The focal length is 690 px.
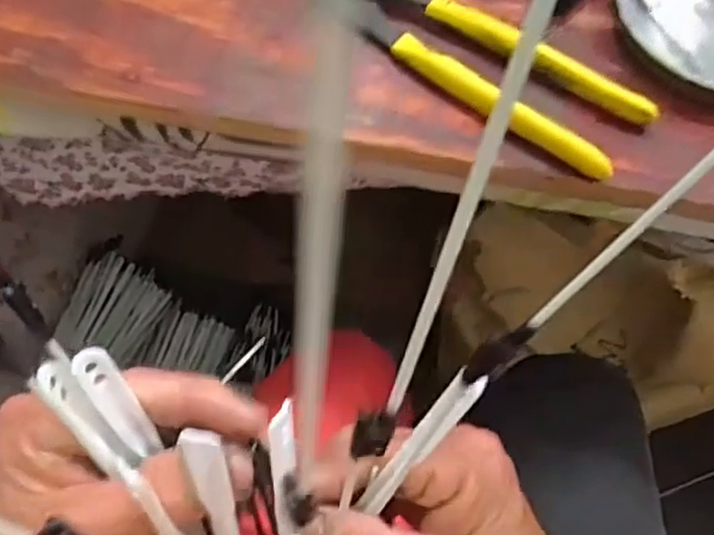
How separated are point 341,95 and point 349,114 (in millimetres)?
12

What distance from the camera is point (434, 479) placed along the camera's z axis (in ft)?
0.813

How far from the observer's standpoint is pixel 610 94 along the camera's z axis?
1.200 feet

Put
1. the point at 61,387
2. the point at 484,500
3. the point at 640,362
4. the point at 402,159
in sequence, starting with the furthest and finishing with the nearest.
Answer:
the point at 640,362, the point at 402,159, the point at 484,500, the point at 61,387

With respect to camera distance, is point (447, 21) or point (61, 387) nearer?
point (61, 387)

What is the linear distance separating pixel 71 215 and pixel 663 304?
2.449 feet

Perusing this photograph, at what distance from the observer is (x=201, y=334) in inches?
39.96

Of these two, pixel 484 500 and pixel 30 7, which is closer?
pixel 484 500

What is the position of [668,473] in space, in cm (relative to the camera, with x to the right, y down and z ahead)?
(70.8, 47.1, 155.5)

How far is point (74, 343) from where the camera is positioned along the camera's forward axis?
924mm

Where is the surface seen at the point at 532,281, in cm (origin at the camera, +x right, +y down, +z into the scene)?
(22.0, 1.9, 87.0)

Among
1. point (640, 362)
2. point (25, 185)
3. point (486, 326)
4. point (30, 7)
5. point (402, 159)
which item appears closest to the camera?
point (402, 159)

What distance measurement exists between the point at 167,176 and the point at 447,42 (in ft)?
0.999

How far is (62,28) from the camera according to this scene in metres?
0.412

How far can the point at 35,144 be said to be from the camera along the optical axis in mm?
570

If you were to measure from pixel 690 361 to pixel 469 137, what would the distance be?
65.0 cm

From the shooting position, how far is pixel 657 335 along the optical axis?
31.59 inches

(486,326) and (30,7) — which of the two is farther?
(486,326)

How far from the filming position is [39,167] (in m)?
0.590

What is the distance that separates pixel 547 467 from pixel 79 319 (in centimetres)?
69.9

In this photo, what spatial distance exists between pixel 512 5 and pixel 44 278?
739 millimetres

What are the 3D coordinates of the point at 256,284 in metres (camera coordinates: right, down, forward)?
(-0.173, 0.030, 1.181)

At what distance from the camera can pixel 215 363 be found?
1.012m
